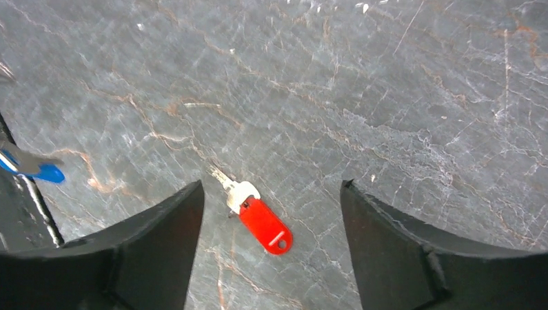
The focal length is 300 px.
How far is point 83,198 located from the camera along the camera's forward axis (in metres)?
0.252

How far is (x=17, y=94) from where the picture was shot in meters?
0.295

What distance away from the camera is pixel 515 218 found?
20.4 centimetres

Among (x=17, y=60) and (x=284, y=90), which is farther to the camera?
(x=17, y=60)

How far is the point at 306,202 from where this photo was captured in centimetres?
22.6

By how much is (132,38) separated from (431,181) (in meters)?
0.301

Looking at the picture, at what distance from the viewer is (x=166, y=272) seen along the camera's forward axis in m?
0.098

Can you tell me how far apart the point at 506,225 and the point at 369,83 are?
0.466 feet

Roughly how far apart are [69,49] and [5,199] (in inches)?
6.14

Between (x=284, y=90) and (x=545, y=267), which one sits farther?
(x=284, y=90)

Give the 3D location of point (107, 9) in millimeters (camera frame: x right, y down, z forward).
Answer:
(-176, -154, 312)

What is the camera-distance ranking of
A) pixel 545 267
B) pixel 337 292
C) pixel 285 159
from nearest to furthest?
pixel 545 267
pixel 337 292
pixel 285 159

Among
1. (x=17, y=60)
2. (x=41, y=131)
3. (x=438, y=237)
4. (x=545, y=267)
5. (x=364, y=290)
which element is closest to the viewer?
(x=545, y=267)

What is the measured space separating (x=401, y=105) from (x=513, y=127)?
0.082 metres

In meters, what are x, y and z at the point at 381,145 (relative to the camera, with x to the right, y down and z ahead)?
(0.084, -0.008, 0.231)

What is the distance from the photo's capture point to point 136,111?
0.270 metres

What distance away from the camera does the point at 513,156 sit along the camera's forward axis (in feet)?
0.706

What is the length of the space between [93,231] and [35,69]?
0.186m

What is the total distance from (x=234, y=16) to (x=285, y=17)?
51mm

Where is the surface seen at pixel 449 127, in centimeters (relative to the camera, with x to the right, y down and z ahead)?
(13.5, -2.1, 22.8)

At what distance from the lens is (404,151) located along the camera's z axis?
0.227 meters

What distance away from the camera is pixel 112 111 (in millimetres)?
274

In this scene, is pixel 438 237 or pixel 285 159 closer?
pixel 438 237
